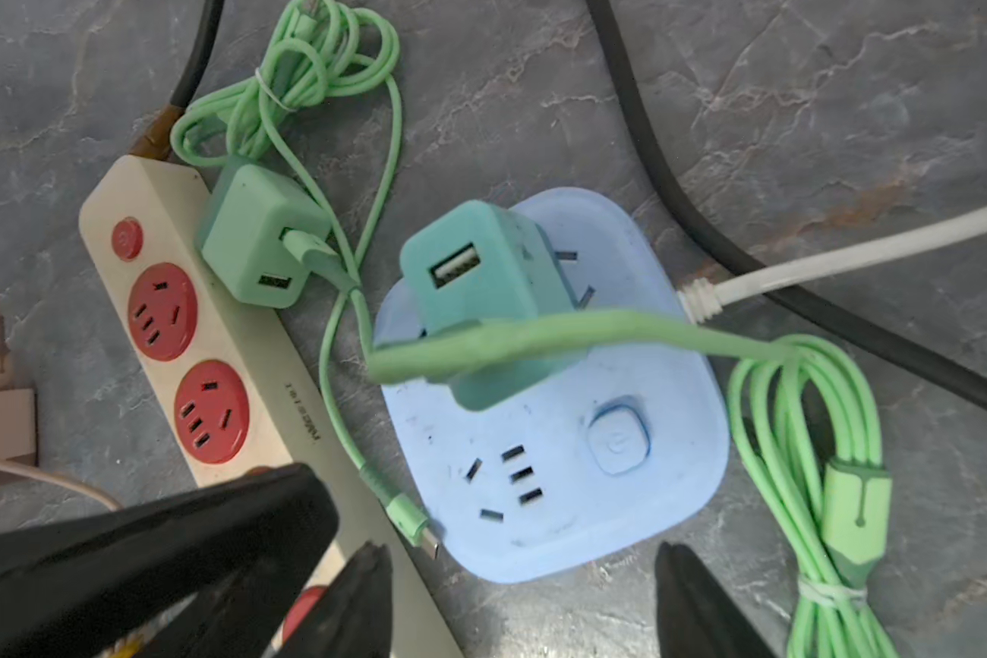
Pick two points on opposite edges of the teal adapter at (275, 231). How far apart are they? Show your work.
Actual span: about 4.5 cm
Edges: (218, 277), (314, 202)
Apparent span = sqrt((314 - 218)^2 + (277 - 202)^2) = 122 px
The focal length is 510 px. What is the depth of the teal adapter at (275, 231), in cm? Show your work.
Depth = focal length * actual span / apparent span = 510 * 4.5 / 122 = 18.8 cm
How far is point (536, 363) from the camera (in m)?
0.105
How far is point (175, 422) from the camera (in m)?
0.200
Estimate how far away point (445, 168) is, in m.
0.199
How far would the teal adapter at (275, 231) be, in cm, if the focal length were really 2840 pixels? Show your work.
Depth = focal length * actual span / apparent span = 2840 * 4.5 / 122 = 104.8 cm
